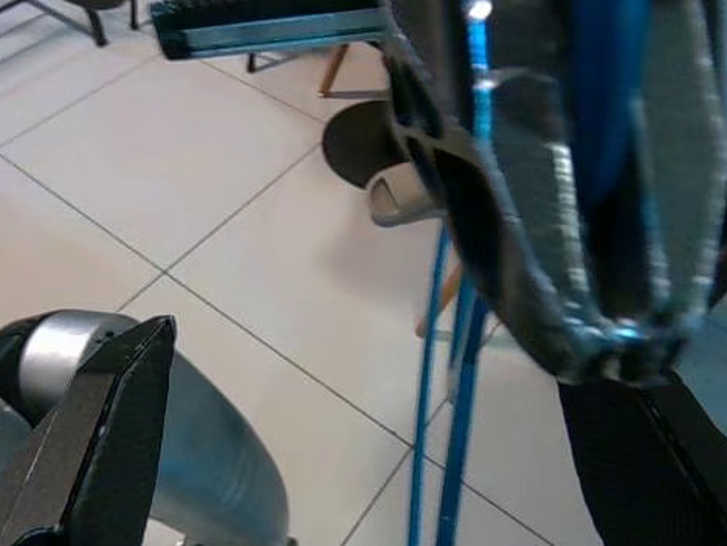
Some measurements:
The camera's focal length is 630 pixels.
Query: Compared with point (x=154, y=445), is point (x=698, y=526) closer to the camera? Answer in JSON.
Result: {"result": true}
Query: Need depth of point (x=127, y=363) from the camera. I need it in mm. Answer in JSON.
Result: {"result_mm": 87}
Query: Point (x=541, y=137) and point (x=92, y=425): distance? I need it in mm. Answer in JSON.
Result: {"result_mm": 63}
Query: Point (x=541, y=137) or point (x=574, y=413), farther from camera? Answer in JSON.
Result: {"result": "point (x=574, y=413)"}
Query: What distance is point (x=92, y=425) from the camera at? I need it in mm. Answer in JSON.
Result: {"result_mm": 76}
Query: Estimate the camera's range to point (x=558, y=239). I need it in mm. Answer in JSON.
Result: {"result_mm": 68}
